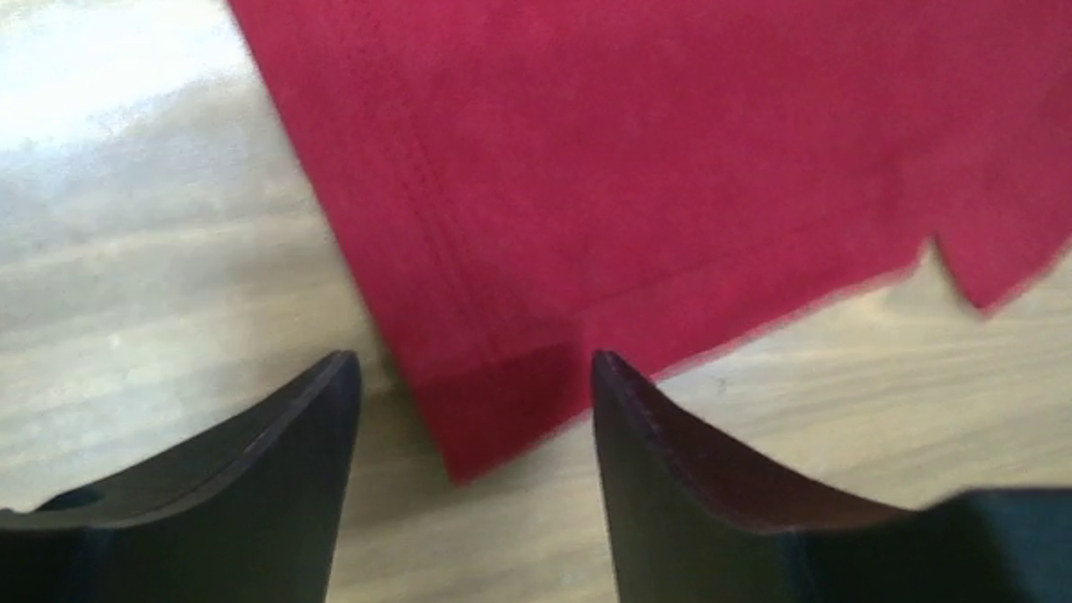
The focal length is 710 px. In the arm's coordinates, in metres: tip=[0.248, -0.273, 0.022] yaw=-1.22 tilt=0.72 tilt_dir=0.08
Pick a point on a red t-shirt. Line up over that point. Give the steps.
Red t-shirt: at (677, 74)
Spot straight below the gripper: (465, 360)
Error right in the image ≈ 0.048 m
Error up in the image ≈ 0.062 m
Image right, in the arm's axes = (cos(yaw), sin(yaw)) = (cos(-1.22), sin(-1.22)) = (0.344, -0.939)
Image up, in the arm's axes = (-sin(yaw), cos(yaw)) = (0.939, 0.344)
Move = error right · image right + error up · image up = 0.048 · (0.344, -0.939) + 0.062 · (0.939, 0.344) = (0.075, -0.024) m
New position = tip + move = (0.248, -0.273) + (0.075, -0.024) = (0.323, -0.297) m
Distance to move = √(0.075² + (-0.024)²) = 0.079 m
Lined up before moving (within 0.02 m)? 0.079 ≥ 0.02, so no
